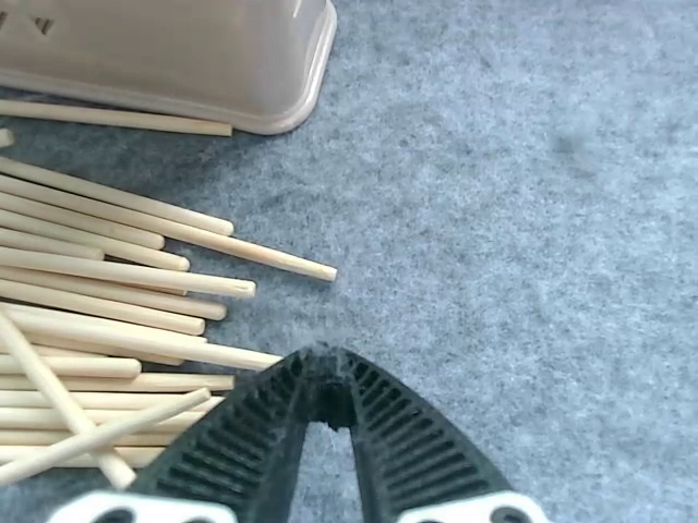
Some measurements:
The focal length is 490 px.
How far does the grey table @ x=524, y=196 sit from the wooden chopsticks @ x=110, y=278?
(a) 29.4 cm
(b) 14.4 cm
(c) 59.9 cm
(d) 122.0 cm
b
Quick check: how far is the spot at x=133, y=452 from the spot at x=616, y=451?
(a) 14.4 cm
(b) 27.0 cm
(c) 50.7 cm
a
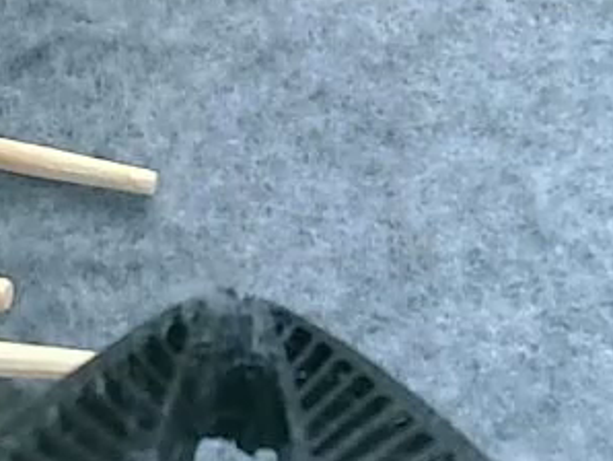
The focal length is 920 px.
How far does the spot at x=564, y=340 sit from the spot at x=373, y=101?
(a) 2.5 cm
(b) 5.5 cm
b
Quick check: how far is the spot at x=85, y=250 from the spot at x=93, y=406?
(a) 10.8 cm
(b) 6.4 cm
b
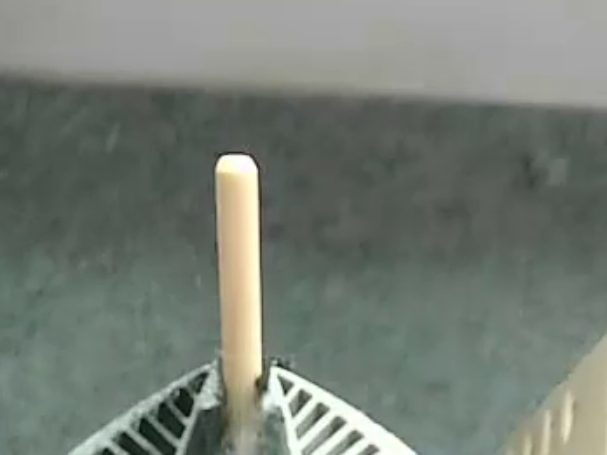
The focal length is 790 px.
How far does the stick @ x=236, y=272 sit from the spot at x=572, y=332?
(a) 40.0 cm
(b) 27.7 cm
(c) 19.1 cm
b
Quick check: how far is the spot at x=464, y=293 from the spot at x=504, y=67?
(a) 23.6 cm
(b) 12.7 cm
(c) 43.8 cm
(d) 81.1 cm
b
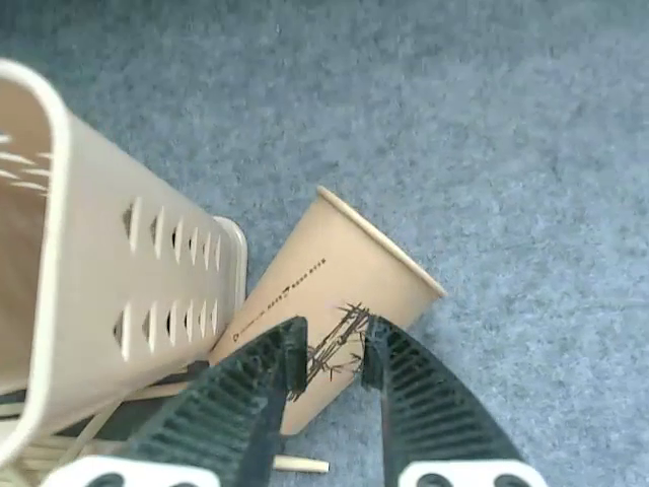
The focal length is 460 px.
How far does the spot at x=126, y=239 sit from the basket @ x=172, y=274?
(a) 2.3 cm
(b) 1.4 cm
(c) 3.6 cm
c
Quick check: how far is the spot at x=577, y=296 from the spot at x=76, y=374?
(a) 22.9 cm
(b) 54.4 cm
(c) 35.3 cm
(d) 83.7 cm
a
